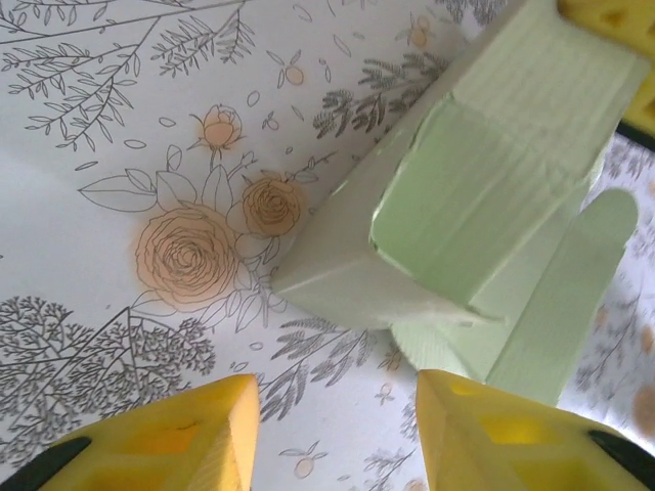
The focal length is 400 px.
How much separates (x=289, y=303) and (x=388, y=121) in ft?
0.36

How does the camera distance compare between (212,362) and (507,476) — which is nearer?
(507,476)

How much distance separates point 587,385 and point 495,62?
0.26 m

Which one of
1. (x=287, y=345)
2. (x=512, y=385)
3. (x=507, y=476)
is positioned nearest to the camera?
(x=507, y=476)

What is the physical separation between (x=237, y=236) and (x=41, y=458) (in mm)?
115

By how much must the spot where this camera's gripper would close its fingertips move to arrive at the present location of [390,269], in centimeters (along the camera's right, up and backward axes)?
(1.3, 2.9, -0.6)

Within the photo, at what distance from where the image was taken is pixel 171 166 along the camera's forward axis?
0.521 ft

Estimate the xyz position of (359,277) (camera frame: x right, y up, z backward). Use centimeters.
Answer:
(0.8, -0.9, -11.4)

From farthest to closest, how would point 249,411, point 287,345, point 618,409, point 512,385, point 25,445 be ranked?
point 618,409 > point 512,385 > point 287,345 > point 25,445 > point 249,411

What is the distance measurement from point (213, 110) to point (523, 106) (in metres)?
0.12

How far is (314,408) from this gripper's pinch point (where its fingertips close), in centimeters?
9.3

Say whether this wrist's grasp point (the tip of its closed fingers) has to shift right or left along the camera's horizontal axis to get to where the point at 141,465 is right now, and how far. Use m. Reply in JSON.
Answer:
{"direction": "left", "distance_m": 0.030}

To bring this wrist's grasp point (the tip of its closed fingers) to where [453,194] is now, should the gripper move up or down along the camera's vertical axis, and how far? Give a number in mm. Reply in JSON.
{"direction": "up", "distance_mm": 48}

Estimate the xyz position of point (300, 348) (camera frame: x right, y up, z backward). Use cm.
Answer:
(-1.4, -4.5, -17.8)

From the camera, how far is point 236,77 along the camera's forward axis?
0.18 meters

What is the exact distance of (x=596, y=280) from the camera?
0.28 meters

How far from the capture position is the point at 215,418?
0.230ft

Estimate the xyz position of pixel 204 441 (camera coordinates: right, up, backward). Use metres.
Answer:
(-0.020, -0.031, -0.063)

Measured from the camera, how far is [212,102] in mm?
169

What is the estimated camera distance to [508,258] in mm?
101

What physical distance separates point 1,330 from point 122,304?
0.117 ft

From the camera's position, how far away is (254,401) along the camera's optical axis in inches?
3.55

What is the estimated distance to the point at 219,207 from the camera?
0.17 metres

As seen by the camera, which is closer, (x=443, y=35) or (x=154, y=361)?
(x=154, y=361)

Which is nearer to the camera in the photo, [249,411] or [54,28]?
[249,411]

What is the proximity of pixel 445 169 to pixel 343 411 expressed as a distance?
0.424ft

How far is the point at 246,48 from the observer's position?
0.18 metres
